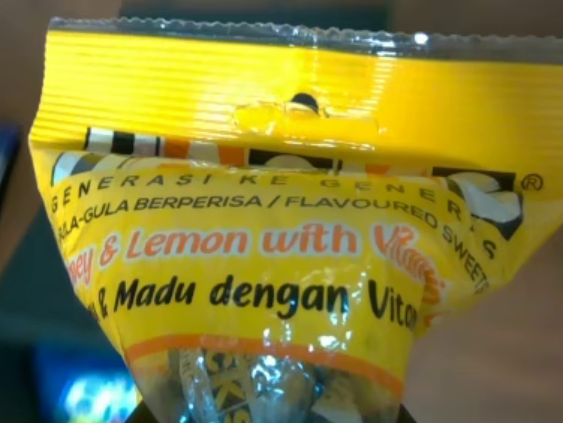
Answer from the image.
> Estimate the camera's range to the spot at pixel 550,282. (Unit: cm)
Approx. 28.3 cm
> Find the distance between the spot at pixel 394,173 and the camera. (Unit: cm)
Approx. 9.4 cm
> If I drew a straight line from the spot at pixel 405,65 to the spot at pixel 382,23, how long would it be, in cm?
Approx. 25.3 cm
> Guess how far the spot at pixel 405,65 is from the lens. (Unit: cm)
Approx. 9.6 cm
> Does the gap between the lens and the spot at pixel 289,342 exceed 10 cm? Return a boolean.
False
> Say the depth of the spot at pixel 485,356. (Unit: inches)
Approx. 11.1 in
